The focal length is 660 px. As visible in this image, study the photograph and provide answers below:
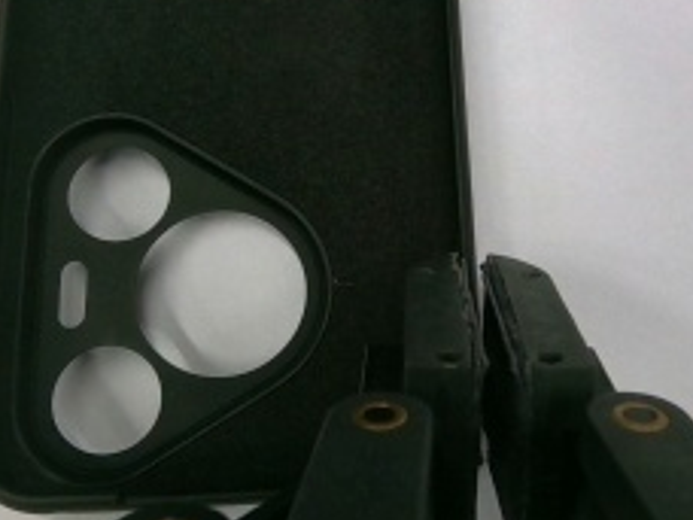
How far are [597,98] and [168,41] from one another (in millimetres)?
79

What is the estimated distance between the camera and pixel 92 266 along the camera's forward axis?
108mm

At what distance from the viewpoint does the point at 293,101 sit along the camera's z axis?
112 millimetres

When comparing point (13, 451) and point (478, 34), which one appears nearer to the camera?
point (13, 451)

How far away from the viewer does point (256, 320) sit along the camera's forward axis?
115 millimetres

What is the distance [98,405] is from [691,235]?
0.105 meters

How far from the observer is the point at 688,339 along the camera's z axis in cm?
11.2

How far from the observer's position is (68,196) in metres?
0.112

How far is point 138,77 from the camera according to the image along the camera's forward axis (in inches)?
4.62

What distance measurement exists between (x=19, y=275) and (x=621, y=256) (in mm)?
101

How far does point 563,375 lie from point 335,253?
0.045 metres

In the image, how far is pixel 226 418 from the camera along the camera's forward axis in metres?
0.099

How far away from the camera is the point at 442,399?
0.228 feet

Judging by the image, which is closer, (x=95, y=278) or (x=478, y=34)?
(x=95, y=278)

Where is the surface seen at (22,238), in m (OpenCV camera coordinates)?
(-0.050, -0.003, 0.109)

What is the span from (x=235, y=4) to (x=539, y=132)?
0.060 m

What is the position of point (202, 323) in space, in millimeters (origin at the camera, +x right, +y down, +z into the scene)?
(-24, 11, 115)

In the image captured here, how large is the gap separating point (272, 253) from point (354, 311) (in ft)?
0.058

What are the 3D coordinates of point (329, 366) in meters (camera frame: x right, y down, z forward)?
(-0.002, 0.016, 0.099)

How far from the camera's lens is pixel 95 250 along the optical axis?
10.9 centimetres
